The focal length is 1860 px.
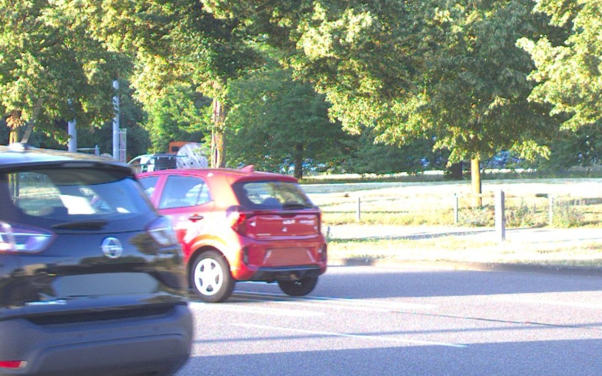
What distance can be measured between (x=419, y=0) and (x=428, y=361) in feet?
63.8

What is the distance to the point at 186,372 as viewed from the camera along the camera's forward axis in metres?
9.51

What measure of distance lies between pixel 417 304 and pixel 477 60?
18.6 metres

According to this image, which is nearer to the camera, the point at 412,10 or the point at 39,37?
the point at 412,10

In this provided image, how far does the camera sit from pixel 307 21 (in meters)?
33.0

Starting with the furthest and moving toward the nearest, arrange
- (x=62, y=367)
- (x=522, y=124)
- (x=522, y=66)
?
(x=522, y=124), (x=522, y=66), (x=62, y=367)

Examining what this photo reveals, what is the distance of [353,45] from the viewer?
32.0 metres

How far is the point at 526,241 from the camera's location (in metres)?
31.9

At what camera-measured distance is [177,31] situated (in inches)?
1354

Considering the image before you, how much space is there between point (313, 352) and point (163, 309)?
5.47m

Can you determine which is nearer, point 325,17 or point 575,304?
point 575,304

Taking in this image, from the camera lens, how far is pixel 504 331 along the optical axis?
17.0 m

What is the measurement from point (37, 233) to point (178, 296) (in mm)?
784

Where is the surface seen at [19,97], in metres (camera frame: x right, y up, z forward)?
(-6.88, 2.19, 45.56)

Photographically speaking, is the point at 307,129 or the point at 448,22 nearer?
the point at 448,22

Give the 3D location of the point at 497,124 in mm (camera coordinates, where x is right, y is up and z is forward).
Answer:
(4139, 1334, 39013)

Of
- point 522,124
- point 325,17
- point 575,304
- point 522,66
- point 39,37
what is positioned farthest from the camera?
point 39,37

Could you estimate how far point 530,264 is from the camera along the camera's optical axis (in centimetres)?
2653

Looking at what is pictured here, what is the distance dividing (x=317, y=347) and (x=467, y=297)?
6.33 m

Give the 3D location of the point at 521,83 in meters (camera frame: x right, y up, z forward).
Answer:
(4.52, 2.14, 37.99)

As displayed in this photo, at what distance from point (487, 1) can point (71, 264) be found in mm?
29561

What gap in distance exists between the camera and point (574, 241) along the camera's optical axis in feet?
104

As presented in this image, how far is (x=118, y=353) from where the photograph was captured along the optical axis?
30.1ft
